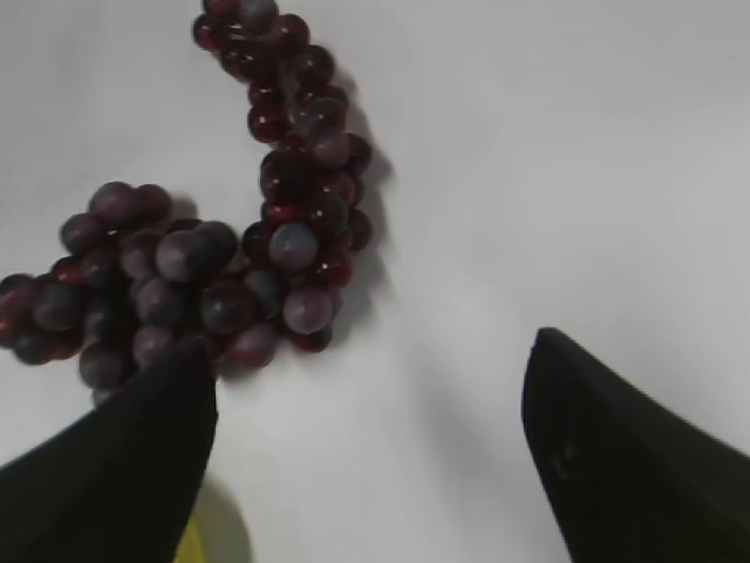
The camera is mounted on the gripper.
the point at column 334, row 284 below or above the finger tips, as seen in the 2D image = above
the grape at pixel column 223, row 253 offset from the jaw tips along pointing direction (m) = 0.097
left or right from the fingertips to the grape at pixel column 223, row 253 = left
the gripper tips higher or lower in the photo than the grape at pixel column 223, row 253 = lower
